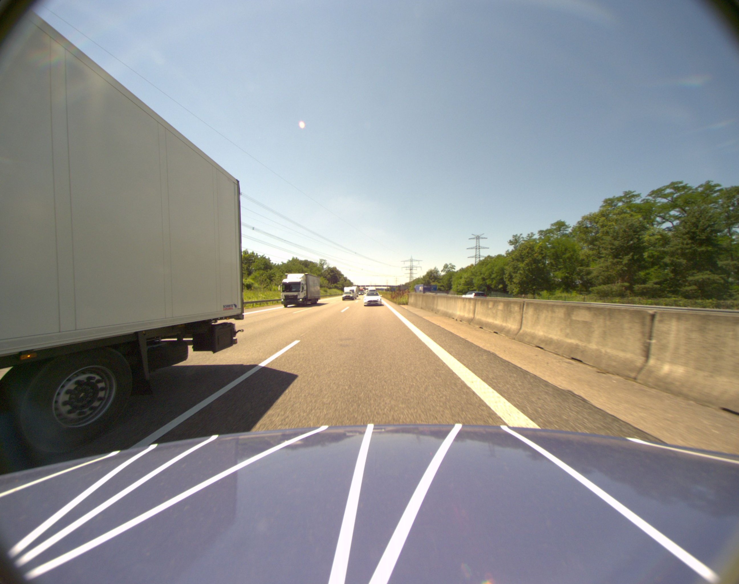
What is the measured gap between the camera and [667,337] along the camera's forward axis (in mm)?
3853

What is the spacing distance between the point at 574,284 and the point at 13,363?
92.8 metres

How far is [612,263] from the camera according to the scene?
44036mm

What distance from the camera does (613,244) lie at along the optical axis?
44.6 meters

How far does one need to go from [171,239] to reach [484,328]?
9.56m

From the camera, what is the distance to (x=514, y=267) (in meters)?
58.2

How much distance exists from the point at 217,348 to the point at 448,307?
1250 centimetres

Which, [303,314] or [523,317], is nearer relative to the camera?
[523,317]

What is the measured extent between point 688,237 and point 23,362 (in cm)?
6573

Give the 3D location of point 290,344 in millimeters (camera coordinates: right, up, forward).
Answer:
(-2576, -1597, 8314)

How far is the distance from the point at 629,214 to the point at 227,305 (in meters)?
75.6

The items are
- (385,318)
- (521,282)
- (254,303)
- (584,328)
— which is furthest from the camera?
(521,282)

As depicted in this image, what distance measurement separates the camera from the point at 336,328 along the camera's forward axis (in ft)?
38.8

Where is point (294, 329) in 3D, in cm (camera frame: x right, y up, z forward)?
(-346, -156, 1173)

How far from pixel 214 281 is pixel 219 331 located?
122 centimetres

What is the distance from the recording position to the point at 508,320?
8.36 meters

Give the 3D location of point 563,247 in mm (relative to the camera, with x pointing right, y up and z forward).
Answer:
(47612, 11641, 64090)

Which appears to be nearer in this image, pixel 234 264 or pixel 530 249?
pixel 234 264

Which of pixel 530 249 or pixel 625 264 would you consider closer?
pixel 625 264

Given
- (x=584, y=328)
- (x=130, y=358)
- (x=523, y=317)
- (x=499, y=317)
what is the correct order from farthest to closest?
(x=499, y=317), (x=523, y=317), (x=584, y=328), (x=130, y=358)

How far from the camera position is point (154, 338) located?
3409mm

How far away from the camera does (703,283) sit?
39.5 meters

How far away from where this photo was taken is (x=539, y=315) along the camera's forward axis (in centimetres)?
684
